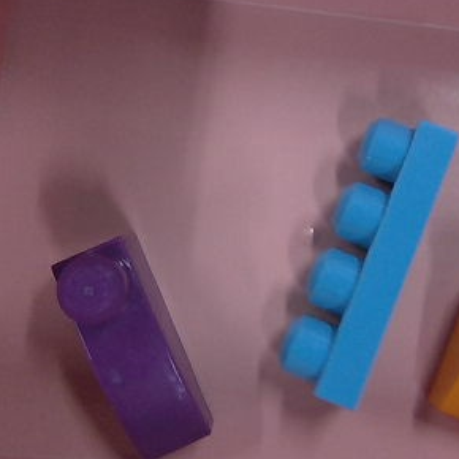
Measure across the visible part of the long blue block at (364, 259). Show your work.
True size ≈ 12.4 cm
Edge pixels: (315, 391), (414, 128)
Apparent size = √((414 - 315)² + (391 - 128)²) = 281 px
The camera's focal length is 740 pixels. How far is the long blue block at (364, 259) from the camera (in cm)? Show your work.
Distance = focal length · true size / apparent size = 740 · 12.4 / 281 = 32.7 cm
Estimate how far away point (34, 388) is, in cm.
33.4
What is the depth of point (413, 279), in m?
0.354
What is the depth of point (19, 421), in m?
0.332
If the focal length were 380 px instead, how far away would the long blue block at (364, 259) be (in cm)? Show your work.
Distance = focal length · true size / apparent size = 380 · 12.4 / 281 = 16.8 cm
